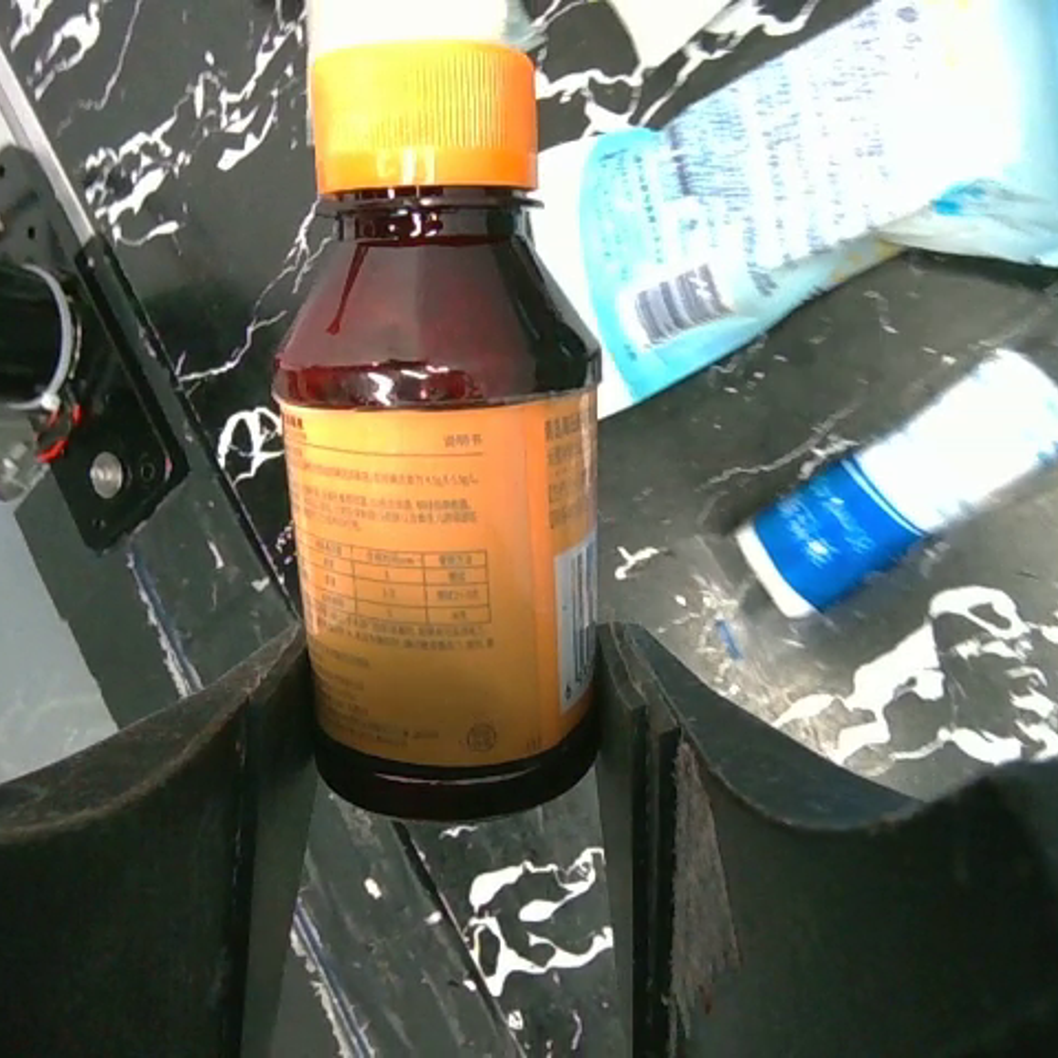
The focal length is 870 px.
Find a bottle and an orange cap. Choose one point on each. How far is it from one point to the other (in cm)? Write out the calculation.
Bottle: pixel (437, 364), depth ~ 10.0 cm
Orange cap: pixel (408, 111), depth ~ 9.9 cm
Gap across the image ~ 2.9 cm
Depth gap = 10.0 - 9.9 = 0.1 cm
Total distance = sqrt(gap across the image**2 + depth gap**2) = sqrt(2.9**2 + 0.1**2) = 2.9 cm
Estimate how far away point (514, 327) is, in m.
0.104
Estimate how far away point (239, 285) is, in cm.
35.3
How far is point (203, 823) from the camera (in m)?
0.076
